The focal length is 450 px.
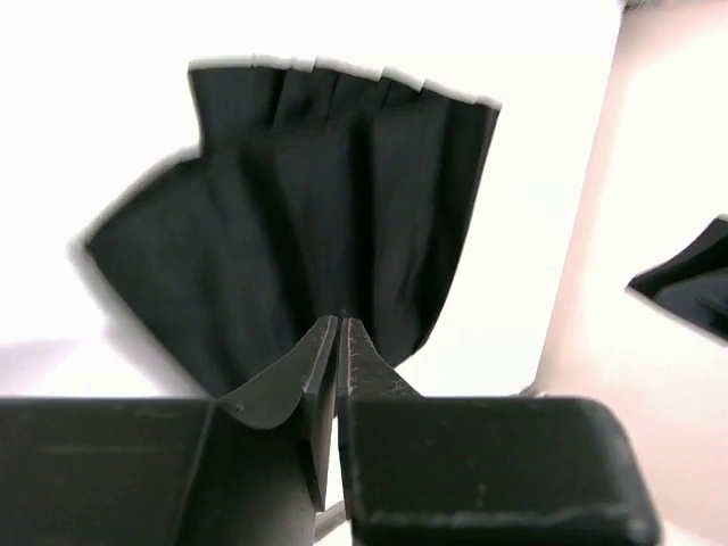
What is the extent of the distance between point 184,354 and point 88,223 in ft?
0.30

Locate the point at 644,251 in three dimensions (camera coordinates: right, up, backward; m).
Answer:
(0.510, 0.039, -0.781)

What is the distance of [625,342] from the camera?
80.2cm

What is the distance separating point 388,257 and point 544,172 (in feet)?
1.20

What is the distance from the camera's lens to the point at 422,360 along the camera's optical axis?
48.9cm

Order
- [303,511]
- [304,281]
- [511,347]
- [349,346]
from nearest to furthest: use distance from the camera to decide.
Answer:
[303,511], [349,346], [304,281], [511,347]

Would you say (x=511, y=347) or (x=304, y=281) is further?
(x=511, y=347)

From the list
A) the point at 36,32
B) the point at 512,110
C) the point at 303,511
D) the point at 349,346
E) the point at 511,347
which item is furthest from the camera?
the point at 511,347

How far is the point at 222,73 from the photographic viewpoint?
0.809 feet

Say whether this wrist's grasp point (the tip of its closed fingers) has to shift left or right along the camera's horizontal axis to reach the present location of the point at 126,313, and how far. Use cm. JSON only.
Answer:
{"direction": "left", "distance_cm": 11.6}

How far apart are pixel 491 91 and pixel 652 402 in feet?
2.11

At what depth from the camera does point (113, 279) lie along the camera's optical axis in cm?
22.3

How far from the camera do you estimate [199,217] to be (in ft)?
0.83

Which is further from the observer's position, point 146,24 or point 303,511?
point 146,24

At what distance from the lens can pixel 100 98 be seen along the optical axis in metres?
0.20

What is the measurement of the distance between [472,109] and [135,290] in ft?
1.13

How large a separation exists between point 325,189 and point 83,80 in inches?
6.35

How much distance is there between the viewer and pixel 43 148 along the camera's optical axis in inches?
7.56

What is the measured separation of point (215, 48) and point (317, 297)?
0.17 meters

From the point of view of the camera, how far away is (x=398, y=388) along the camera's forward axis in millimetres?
87

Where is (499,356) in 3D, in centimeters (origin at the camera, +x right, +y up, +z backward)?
(21.9, -12.4, -67.4)

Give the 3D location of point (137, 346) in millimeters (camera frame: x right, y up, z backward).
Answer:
(-119, -39, -242)

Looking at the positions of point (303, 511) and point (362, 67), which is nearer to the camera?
point (303, 511)

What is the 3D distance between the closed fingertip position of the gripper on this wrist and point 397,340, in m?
0.29

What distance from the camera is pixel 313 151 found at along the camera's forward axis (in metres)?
0.30

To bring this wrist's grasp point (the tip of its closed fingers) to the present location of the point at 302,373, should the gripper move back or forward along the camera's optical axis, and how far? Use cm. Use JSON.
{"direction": "back", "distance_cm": 5.5}

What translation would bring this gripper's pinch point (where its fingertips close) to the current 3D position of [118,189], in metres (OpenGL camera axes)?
(-0.111, 0.059, -0.069)
